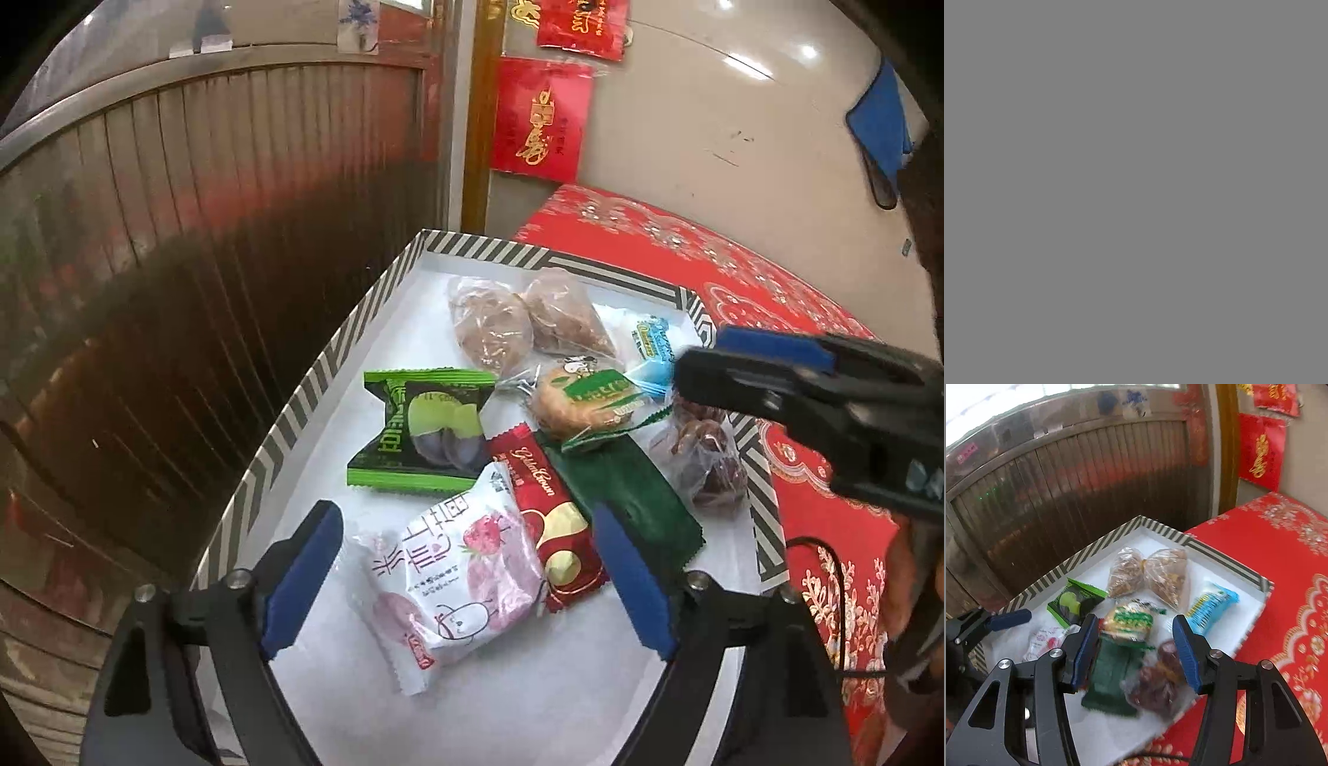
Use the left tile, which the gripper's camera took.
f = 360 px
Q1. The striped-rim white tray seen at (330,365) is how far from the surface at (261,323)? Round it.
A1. 8 inches.

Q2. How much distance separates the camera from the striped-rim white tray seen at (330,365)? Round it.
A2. 6 inches.

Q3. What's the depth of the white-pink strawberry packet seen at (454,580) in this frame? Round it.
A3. 4 inches.

